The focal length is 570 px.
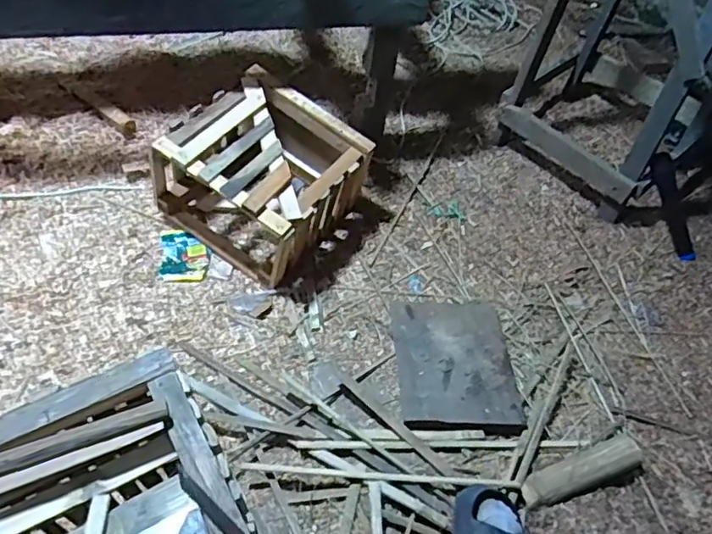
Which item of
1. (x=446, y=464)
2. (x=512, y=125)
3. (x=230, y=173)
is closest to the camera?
(x=446, y=464)

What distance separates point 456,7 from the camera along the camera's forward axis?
1.952 m

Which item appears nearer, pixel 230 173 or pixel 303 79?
pixel 230 173

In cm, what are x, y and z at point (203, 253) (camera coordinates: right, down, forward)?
(-30.9, -2.8, 114.4)

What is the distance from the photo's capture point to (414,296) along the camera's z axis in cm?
116.2

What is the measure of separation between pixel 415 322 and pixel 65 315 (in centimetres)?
63.8

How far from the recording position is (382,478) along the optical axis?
869 millimetres

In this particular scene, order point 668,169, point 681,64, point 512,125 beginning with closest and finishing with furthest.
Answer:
point 681,64 → point 668,169 → point 512,125

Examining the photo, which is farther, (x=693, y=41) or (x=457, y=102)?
(x=457, y=102)

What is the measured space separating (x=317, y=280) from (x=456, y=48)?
1.056m

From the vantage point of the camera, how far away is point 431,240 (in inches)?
49.39

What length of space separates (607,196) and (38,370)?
1.254 m

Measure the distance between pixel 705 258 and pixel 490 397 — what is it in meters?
0.691

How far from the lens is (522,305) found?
1.161 metres

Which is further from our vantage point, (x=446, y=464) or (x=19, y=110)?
(x=19, y=110)

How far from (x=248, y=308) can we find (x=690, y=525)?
2.736ft

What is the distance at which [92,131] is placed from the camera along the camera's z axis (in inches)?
48.62

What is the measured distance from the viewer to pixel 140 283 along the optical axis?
3.580 feet

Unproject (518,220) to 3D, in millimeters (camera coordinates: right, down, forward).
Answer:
(382, -109, 1333)

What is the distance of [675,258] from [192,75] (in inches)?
47.40

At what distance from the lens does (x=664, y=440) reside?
1000 mm

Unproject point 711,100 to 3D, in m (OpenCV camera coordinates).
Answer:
(0.866, -0.406, 1.382)

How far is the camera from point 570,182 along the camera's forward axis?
4.666ft
